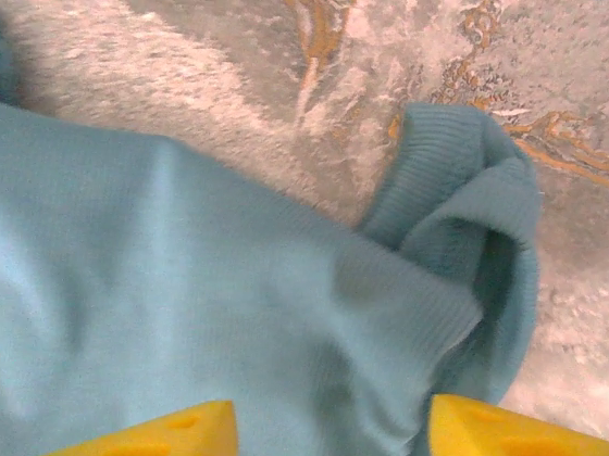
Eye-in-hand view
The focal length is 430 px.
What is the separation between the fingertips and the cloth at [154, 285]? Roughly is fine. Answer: 3 in.
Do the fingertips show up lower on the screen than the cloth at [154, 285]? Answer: Yes.
